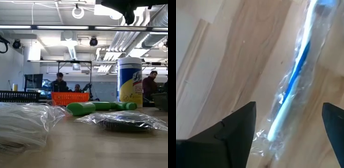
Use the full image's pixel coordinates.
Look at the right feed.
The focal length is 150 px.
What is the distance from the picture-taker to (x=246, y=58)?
13.9 centimetres

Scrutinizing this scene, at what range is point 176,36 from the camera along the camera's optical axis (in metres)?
0.14

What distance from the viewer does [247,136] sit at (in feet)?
0.28

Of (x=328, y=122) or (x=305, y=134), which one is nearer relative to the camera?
(x=328, y=122)

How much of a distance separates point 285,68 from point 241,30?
0.169ft

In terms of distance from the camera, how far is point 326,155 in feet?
0.46

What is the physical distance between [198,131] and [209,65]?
61mm

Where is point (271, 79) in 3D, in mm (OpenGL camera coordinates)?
(11, 4, -139)

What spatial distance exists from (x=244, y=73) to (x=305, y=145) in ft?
0.29

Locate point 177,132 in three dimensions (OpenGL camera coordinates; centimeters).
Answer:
(-7.5, -4.5, -14.5)

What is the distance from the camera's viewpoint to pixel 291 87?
138 mm

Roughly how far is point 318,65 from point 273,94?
0.163 feet

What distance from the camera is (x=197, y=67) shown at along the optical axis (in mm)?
141

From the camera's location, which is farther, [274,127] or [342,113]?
[274,127]

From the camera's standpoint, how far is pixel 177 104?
144 mm

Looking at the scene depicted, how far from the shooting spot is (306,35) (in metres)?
0.13
